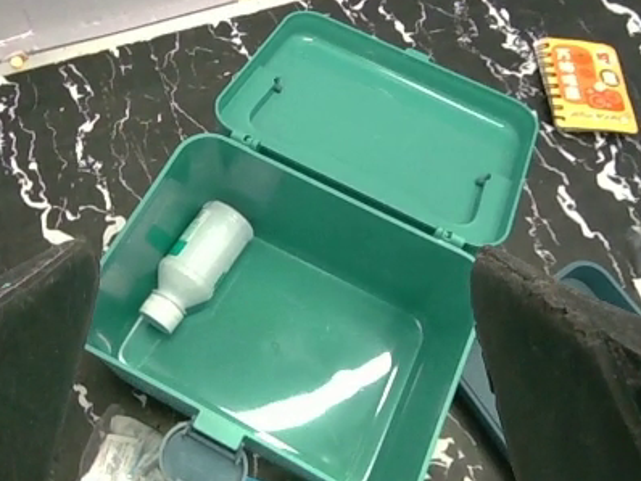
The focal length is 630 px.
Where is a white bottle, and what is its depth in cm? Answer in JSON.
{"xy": [215, 237], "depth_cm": 46.4}
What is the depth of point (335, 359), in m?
0.472
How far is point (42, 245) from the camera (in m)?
0.498
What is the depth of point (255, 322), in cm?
48.1
